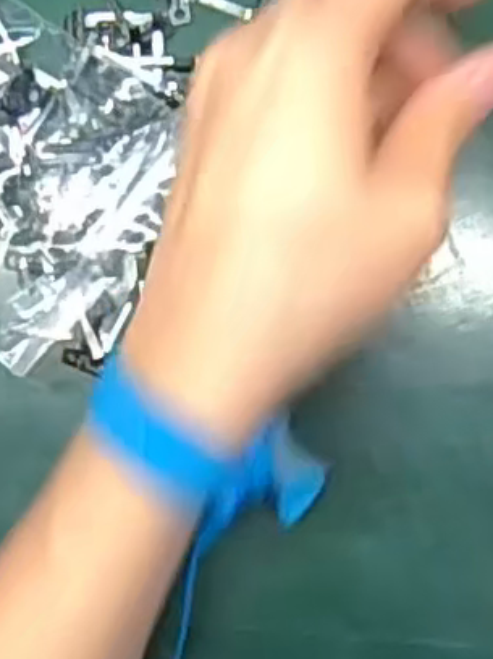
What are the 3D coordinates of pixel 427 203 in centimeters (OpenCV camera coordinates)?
(4.4, -3.1, 25.0)

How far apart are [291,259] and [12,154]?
134mm

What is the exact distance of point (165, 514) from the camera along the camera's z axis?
0.252 metres

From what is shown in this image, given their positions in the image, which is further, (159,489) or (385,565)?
(385,565)

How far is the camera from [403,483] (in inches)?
12.93

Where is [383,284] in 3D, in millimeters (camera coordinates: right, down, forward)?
(33, -11, 249)

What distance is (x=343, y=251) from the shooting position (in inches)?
9.60

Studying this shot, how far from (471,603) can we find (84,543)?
0.141 metres

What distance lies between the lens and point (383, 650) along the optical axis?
1.086ft

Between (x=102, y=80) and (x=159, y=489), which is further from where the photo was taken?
(x=102, y=80)

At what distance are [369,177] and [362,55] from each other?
0.094ft

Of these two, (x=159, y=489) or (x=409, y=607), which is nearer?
(x=159, y=489)

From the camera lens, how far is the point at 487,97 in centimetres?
27.2

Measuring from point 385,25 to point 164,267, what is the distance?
0.080 m

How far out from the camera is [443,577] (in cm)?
32.9

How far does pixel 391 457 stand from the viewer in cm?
32.9

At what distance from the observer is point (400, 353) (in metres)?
0.329

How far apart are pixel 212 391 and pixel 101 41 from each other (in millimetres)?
149

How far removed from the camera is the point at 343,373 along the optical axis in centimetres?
32.8

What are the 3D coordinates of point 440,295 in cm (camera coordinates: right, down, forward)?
(6.2, -1.1, 33.1)
